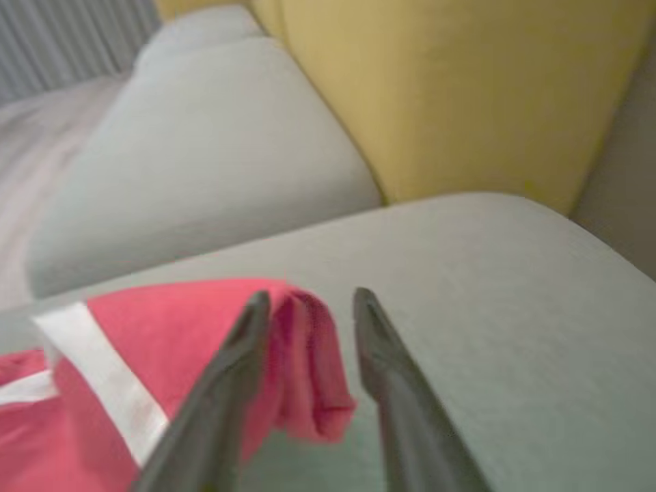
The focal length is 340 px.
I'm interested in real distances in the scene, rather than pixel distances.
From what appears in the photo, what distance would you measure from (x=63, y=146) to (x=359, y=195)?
1.943 m

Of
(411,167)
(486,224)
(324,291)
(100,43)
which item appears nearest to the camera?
(324,291)

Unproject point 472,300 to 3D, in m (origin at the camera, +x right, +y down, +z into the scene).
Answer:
(0.114, 0.043, 0.270)

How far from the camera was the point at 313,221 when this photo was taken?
492 mm

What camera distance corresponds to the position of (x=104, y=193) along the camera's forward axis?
505 millimetres

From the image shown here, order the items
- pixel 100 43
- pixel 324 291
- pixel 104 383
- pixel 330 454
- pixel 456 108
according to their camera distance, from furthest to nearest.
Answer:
pixel 100 43 → pixel 456 108 → pixel 324 291 → pixel 330 454 → pixel 104 383

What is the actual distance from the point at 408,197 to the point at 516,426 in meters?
0.362

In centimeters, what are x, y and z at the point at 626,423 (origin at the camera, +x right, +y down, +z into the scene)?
(17.6, 10.4, 19.3)

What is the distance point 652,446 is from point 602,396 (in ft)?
0.110

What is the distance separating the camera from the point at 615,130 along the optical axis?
1.637 ft

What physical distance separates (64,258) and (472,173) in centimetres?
57.6

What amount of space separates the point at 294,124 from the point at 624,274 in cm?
50.6

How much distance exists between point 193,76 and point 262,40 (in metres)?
0.397

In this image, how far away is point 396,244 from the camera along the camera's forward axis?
0.334 m

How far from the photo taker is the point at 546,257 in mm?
307

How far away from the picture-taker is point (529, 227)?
1.130ft

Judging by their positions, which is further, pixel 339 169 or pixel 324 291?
pixel 339 169

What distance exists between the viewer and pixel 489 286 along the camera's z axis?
280 mm

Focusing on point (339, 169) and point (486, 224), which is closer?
point (486, 224)

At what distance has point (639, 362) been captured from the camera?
8.79 inches

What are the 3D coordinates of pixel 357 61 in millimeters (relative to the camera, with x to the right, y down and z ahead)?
(44, -283, 545)

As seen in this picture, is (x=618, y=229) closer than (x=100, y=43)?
Yes

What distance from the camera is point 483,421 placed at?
198mm
